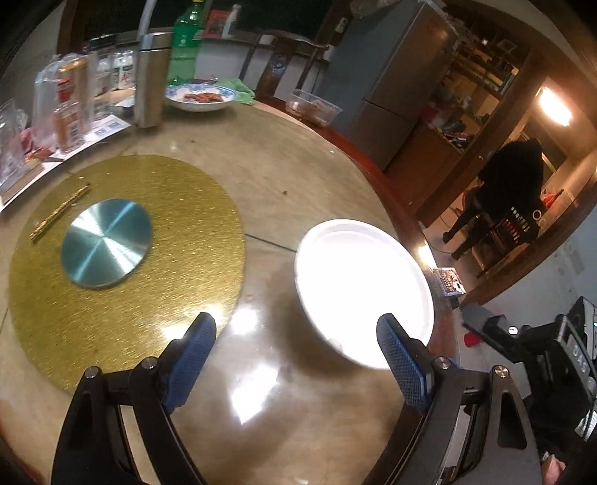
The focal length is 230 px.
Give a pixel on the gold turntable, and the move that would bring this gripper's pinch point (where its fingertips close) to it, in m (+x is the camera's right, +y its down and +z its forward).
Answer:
(127, 261), offset (-0.165, -0.026, 0.050)

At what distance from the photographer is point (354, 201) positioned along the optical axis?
16.06 inches

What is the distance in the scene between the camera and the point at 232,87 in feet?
1.748

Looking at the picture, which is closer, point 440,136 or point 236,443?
point 236,443

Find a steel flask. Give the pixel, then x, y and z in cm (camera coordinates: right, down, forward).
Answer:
(151, 80), at (-24.4, -29.1, 24.7)

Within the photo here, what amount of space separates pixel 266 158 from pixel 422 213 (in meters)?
1.765

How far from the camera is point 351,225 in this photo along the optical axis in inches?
9.04

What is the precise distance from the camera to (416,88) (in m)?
1.039

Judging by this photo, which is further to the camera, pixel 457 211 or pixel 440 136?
pixel 457 211

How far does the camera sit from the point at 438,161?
1.400 metres

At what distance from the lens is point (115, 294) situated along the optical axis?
16.3 cm

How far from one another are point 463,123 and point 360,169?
1.575 m

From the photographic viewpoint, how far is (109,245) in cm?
17.9

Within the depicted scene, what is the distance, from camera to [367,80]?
3.236 ft

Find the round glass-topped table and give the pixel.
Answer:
[299,179]

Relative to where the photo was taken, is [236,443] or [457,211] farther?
[457,211]

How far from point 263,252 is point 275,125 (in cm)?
37.2

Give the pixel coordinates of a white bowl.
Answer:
[364,291]

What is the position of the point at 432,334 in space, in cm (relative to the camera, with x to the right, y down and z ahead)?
(20.5, 12.4, 28.7)

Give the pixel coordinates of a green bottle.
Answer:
(185, 41)

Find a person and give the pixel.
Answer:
[508,187]

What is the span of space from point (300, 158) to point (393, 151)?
1472mm

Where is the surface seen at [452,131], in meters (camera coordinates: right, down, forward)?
(1.204, -0.936, 1.283)
